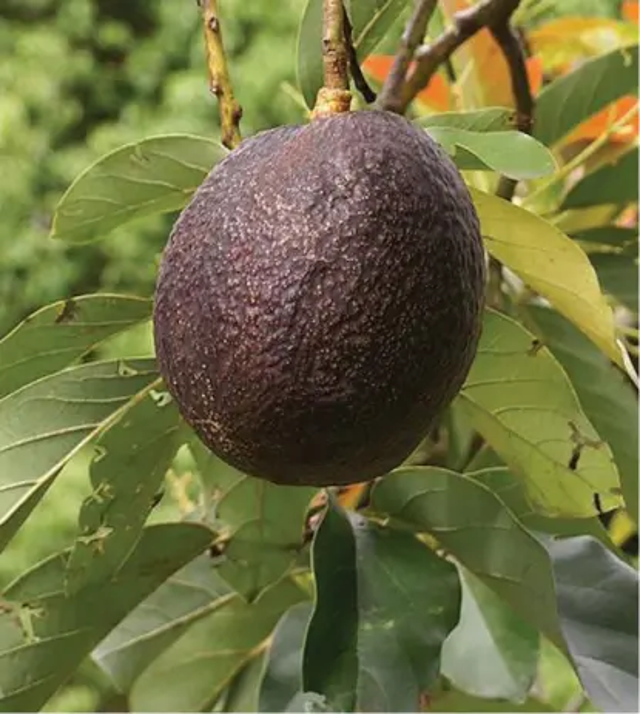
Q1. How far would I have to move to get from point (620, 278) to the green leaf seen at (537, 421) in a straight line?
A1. 16.1 centimeters

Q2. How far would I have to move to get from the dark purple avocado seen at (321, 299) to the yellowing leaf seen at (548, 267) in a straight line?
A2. 10.6 centimeters

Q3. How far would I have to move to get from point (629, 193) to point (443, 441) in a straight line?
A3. 12.9 centimeters

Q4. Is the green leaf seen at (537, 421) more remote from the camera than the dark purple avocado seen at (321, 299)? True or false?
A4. true

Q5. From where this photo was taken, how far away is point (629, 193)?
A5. 82.7 centimeters

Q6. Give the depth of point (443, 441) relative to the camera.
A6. 80.0 centimeters

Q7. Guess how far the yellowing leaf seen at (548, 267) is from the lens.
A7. 61.5 centimeters

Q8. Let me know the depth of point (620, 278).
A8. 79.7 centimeters

